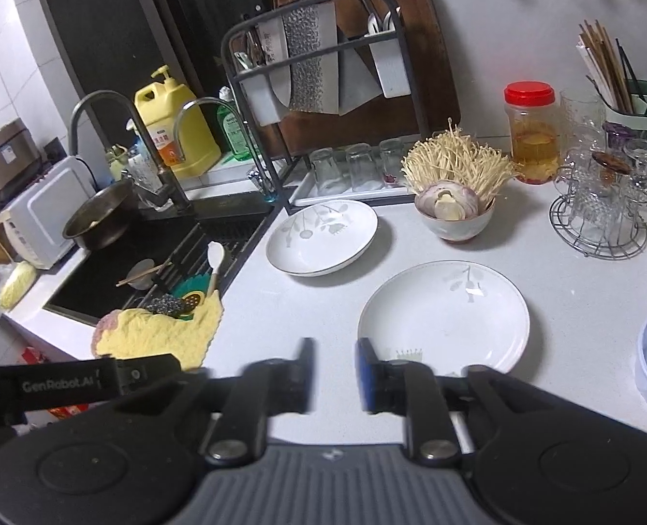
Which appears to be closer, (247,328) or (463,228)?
(463,228)

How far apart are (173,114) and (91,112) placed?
1.952ft

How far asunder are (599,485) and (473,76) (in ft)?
2.228

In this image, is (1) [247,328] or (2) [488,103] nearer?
(1) [247,328]

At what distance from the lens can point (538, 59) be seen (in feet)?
1.567

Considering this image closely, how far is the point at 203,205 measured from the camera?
901mm

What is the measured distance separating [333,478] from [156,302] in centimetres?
74.5

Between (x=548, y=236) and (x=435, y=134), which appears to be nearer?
(x=548, y=236)

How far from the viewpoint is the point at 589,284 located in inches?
14.33

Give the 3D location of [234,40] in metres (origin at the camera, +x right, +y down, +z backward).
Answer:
(-0.146, -0.356, -0.485)

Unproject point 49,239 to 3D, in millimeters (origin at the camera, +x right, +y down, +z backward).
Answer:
(-885, -70, -909)

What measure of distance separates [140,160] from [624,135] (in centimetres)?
124.2

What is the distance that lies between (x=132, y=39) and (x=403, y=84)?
2.896 ft

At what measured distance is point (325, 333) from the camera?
0.453m

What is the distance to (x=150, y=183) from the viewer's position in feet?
2.914

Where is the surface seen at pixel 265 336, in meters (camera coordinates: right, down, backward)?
(-0.080, 0.101, -0.481)

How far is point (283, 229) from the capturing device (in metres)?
0.619

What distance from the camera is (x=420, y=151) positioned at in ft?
1.641

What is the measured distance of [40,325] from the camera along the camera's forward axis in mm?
722

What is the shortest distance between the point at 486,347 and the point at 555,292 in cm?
12.5

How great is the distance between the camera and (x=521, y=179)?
0.561 m

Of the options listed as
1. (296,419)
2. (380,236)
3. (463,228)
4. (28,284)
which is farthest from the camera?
(28,284)

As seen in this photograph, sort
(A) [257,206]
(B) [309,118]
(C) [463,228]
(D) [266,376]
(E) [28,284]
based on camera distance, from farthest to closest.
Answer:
(E) [28,284]
(A) [257,206]
(B) [309,118]
(C) [463,228]
(D) [266,376]
